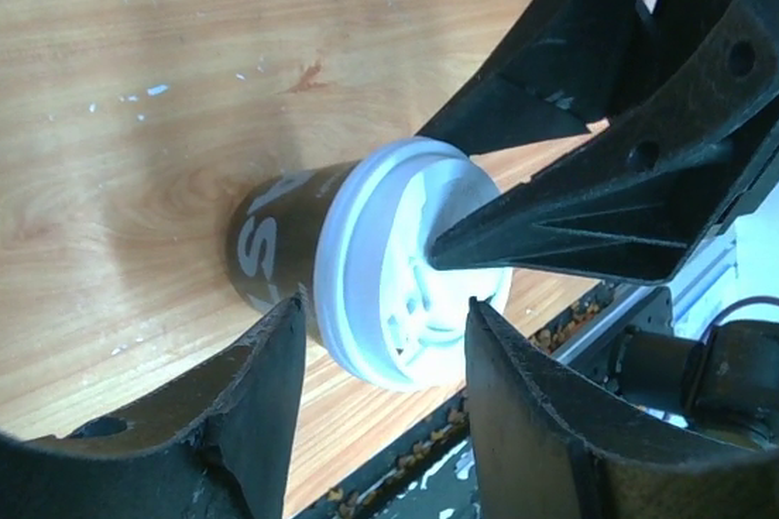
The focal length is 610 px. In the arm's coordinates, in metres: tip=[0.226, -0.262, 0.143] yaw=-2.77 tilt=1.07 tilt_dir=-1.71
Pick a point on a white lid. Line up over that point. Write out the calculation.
White lid: at (390, 303)
Going straight down, the gripper lands at: (162, 274)
Gap right in the picture ≈ 0.027 m
Gap up in the picture ≈ -0.003 m
Picture right, in the arm's axes = (cos(yaw), sin(yaw)) = (cos(-2.77), sin(-2.77)) = (-0.932, -0.363)
Picture up, in the arm's axes = (-sin(yaw), cos(yaw)) = (0.363, -0.932)
Move = gap right * picture right + gap up * picture up = 0.027 * (-0.932, -0.363) + (-0.003) * (0.363, -0.932) = (-0.026, -0.007) m
New position = tip + move = (0.226, -0.262) + (-0.026, -0.007) = (0.200, -0.269) m
Distance to move = sqrt((-0.026)^2 + (-0.007)^2) = 0.027 m
Already lined up (within 0.02 m)? 0.027 >= 0.02, so no
